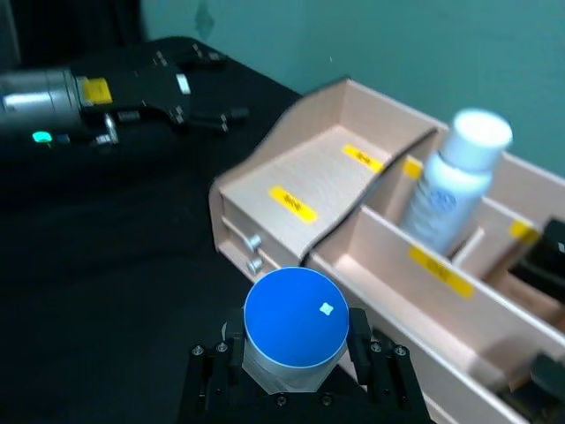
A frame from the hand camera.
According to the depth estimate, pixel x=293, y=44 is 58.4 cm from the camera.
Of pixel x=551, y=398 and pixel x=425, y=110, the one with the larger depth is pixel x=425, y=110.
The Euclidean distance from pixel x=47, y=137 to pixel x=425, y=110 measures 44.8 cm.
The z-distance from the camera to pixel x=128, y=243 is 36.6 cm.
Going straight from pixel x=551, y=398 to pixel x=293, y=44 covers 56.8 cm.
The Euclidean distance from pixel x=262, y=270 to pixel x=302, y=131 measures 14.6 cm.
